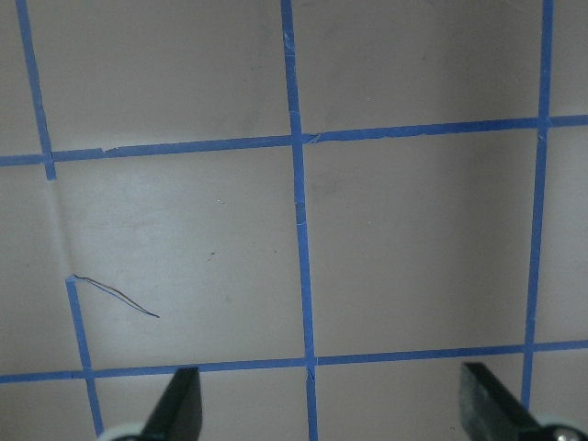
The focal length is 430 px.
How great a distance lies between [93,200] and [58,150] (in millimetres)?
58

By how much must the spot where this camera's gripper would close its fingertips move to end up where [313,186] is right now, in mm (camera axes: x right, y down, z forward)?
(6, -91, 267)

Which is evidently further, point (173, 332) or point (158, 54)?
point (173, 332)

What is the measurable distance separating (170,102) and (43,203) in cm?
16.7

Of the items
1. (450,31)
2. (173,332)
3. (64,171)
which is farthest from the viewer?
(173,332)

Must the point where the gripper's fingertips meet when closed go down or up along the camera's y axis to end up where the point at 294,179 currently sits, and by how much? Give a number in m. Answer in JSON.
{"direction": "up", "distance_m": 0.098}

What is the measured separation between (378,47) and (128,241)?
1.024 feet

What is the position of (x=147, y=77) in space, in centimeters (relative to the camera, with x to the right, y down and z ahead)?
(-14.1, -13.5, 40.4)

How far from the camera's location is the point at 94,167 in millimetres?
423

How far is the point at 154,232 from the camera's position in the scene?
438 mm

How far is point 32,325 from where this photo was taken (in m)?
0.461

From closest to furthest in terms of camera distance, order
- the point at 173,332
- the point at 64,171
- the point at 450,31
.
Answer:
the point at 450,31, the point at 64,171, the point at 173,332

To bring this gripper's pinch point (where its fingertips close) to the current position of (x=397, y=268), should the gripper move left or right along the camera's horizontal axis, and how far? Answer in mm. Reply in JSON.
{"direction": "right", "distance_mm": 94}

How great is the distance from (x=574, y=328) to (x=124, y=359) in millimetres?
491

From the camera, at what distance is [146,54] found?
1.311 feet

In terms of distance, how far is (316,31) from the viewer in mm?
395

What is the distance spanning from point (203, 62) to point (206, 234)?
6.60 inches

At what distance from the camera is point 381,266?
0.445 metres

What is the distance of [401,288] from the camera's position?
1.477ft

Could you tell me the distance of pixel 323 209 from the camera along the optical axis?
432 millimetres

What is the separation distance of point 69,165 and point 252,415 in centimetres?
33.3

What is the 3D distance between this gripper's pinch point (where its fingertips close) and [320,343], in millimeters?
314

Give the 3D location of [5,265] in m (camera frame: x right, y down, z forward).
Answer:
(-0.305, 0.048, 0.446)

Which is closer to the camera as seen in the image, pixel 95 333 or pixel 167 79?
pixel 167 79

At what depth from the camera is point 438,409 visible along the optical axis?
0.482m

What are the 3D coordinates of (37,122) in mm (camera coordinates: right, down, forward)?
(-251, -95, 414)

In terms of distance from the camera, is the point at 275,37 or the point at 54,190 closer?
the point at 275,37
